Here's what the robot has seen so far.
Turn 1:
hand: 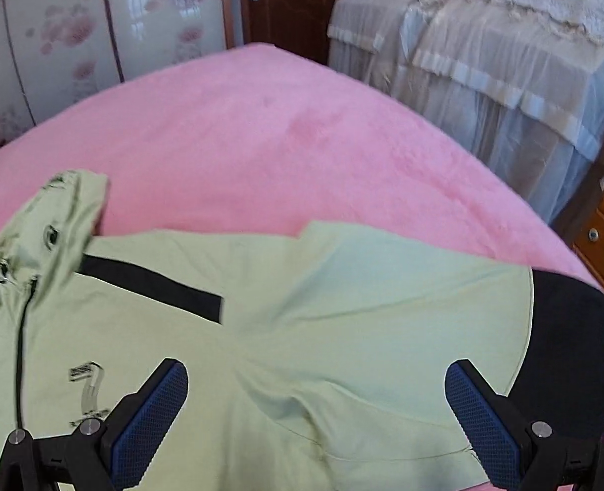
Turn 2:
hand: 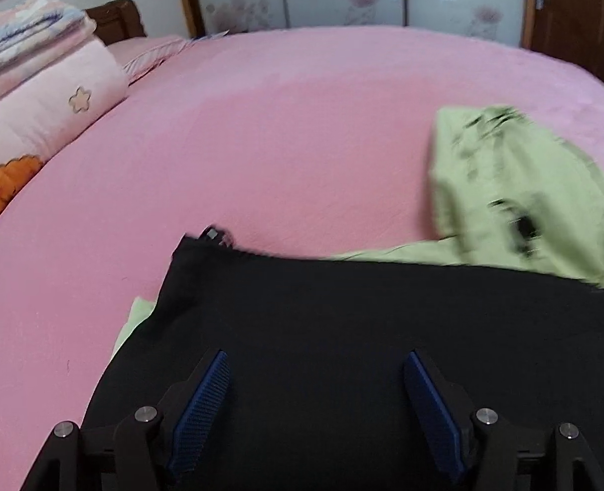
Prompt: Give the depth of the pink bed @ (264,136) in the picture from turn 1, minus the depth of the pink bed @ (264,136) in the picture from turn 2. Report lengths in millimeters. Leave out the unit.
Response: 152

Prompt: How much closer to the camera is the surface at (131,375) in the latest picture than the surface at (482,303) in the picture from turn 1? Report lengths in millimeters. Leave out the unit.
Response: 108

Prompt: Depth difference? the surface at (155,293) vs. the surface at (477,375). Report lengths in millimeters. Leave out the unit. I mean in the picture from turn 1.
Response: 156

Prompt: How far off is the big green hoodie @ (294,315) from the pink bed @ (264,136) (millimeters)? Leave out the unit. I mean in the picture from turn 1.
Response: 319

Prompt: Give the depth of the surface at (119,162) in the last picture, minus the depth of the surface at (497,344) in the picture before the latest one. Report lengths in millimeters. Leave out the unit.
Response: 123

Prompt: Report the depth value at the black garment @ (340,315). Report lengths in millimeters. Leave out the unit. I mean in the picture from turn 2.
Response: 119

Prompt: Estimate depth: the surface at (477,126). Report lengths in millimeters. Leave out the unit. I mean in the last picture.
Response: 221

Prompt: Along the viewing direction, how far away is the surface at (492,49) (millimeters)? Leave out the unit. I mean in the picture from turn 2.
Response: 651

